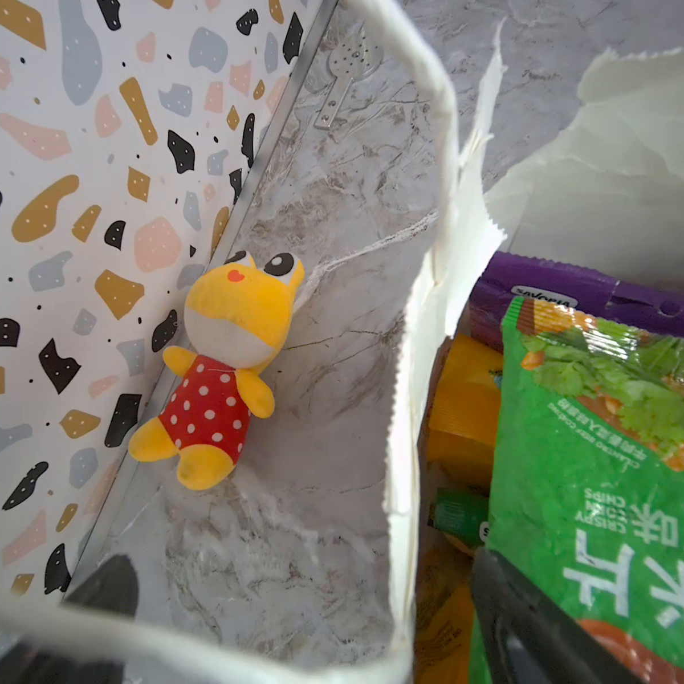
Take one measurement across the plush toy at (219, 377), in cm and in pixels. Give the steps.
Real span ≈ 17.4 cm
Endpoints: (180, 481), (260, 270)
Span in the image = sqrt((260 - 180)^2 + (481 - 270)^2) = 226 px
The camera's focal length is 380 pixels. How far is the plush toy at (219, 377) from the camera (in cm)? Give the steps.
Distance from the camera = focal length * real span / span in the image = 380 * 17.4 / 226 = 29.3 cm
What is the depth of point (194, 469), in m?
0.298
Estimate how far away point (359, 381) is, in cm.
35.3
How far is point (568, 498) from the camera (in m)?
0.112
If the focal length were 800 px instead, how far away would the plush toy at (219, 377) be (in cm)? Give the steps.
Distance from the camera = focal length * real span / span in the image = 800 * 17.4 / 226 = 61.6 cm
